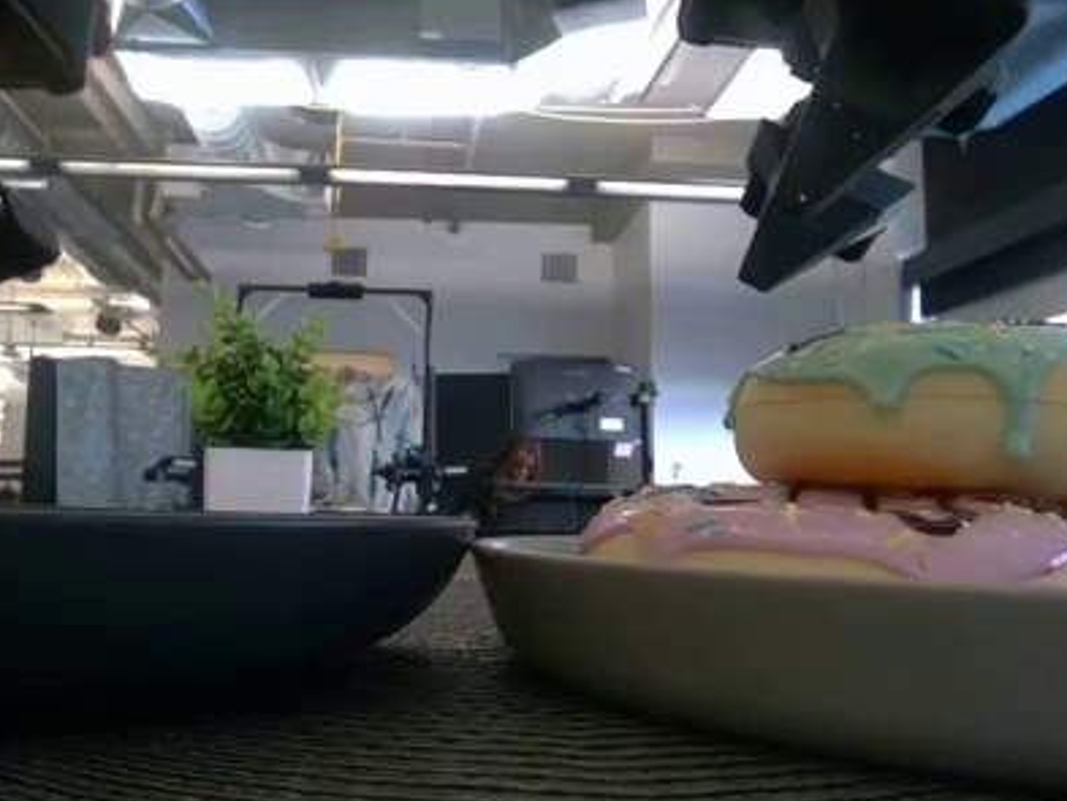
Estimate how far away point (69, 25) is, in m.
0.220
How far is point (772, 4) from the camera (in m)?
0.321
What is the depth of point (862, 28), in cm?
26.3
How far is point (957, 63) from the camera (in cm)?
25.1
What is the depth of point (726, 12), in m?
0.329
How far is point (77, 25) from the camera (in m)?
0.224
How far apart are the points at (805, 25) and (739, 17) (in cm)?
2.3
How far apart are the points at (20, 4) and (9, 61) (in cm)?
3.2
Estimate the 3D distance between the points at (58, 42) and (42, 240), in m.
0.082
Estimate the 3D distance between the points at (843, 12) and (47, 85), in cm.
22.7
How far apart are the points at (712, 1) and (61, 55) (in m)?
0.234
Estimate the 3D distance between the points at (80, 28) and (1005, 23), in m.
0.249
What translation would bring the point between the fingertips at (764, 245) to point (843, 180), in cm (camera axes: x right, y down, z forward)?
1.5, -1.5, -2.0
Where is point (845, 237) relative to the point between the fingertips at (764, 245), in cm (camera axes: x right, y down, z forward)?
4.1, -0.9, 3.0
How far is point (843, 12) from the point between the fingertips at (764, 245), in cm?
6.9
